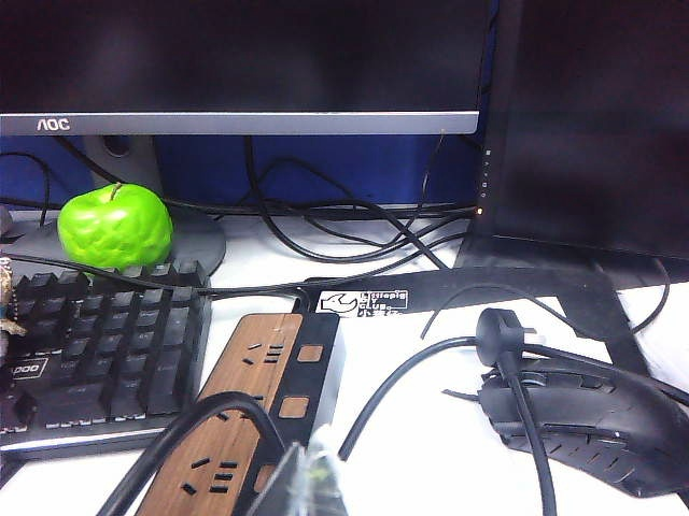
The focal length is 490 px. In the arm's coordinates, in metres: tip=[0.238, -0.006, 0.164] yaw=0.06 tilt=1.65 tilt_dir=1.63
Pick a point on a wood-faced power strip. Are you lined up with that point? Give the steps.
Wood-faced power strip: at (233, 439)
Going straight down, the gripper lands: below the picture
Offset right in the picture ≈ -0.055 m
Offset up in the picture ≈ 0.106 m
Picture right, in the arm's axes = (cos(yaw), sin(yaw)) = (cos(0.06), sin(0.06)) = (0.998, 0.060)
Picture up, in the arm's axes = (-sin(yaw), cos(yaw)) = (-0.060, 0.998)
Move = offset right * picture right + offset up * picture up = -0.055 * (0.998, 0.060) + 0.106 * (-0.060, 0.998) = (-0.061, 0.102) m
Goal = tip + move = (0.238, -0.006) + (-0.061, 0.102) = (0.177, 0.096) m
Length of the move = sqrt((-0.061)^2 + 0.102^2) = 0.119 m
Lined up (within 0.02 m)? 0.119 >= 0.02, so no
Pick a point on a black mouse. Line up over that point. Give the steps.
Black mouse: at (587, 418)
Going straight down, the gripper lands: below the picture
Offset right in the picture ≈ 0.126 m
Offset up in the picture ≈ 0.125 m
Picture right, in the arm's axes = (cos(yaw), sin(yaw)) = (cos(0.06), sin(0.06)) = (0.998, 0.060)
Picture up, in the arm's axes = (-sin(yaw), cos(yaw)) = (-0.060, 0.998)
Move = offset right * picture right + offset up * picture up = 0.126 * (0.998, 0.060) + 0.125 * (-0.060, 0.998) = (0.118, 0.132) m
Goal = tip + move = (0.238, -0.006) + (0.118, 0.132) = (0.356, 0.126) m
Length of the move = sqrt(0.118^2 + 0.132^2) = 0.177 m
Lined up before the move (within 0.02 m)? 0.177 >= 0.02, so no
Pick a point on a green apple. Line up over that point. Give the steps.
Green apple: at (115, 226)
Going straight down, the gripper lands: below the picture
Offset right in the picture ≈ -0.171 m
Offset up in the picture ≈ 0.259 m
Picture right, in the arm's axes = (cos(yaw), sin(yaw)) = (cos(0.06), sin(0.06)) = (0.998, 0.060)
Picture up, in the arm's axes = (-sin(yaw), cos(yaw)) = (-0.060, 0.998)
Move = offset right * picture right + offset up * picture up = -0.171 * (0.998, 0.060) + 0.259 * (-0.060, 0.998) = (-0.186, 0.248) m
Goal = tip + move = (0.238, -0.006) + (-0.186, 0.248) = (0.052, 0.242) m
Length of the move = sqrt((-0.186)^2 + 0.248^2) = 0.310 m
Lined up before the move (within 0.02 m)? 0.310 >= 0.02, so no
